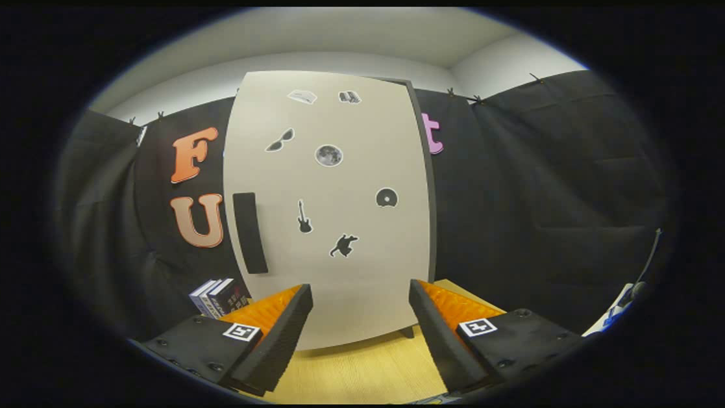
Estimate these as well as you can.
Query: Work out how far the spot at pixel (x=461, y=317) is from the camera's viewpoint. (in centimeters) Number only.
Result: 8.5
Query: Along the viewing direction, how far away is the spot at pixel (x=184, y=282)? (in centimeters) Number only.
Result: 74.6
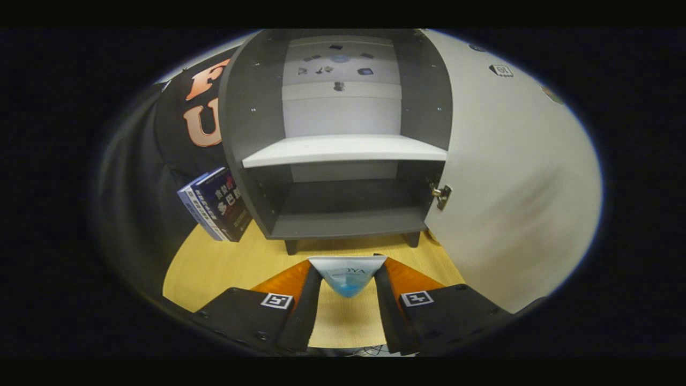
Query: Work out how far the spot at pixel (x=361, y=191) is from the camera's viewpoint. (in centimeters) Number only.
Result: 54.5
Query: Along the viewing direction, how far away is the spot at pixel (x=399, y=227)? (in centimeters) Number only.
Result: 39.6
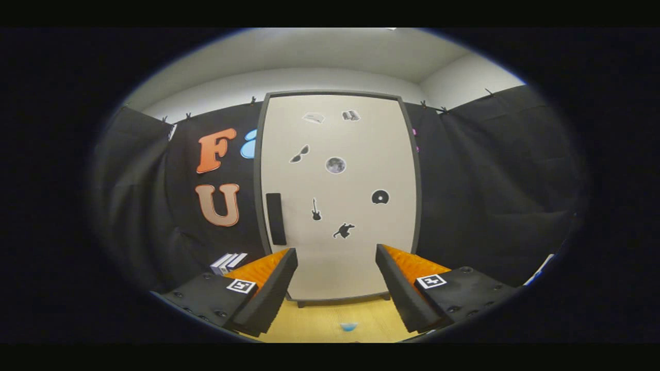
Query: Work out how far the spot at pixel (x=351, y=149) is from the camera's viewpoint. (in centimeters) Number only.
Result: 38.0
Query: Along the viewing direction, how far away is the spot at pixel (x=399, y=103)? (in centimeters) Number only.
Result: 40.8
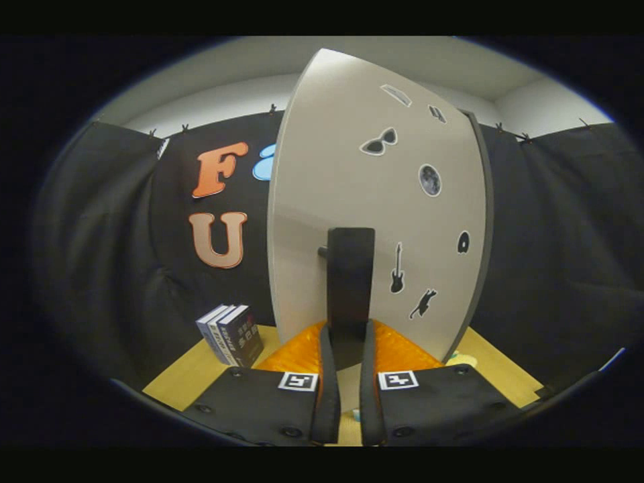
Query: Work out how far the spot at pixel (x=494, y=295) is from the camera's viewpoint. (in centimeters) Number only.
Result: 79.5
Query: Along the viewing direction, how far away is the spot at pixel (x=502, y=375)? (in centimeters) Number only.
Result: 37.2
